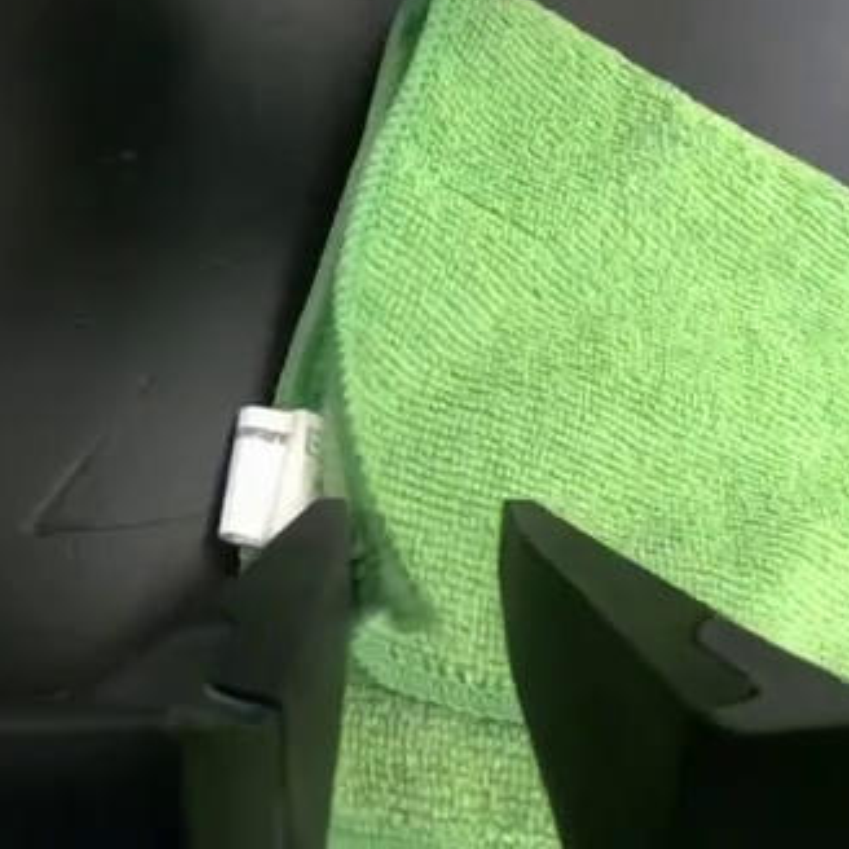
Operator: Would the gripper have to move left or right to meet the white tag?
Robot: Left.
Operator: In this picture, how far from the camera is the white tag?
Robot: About 0.126 meters.
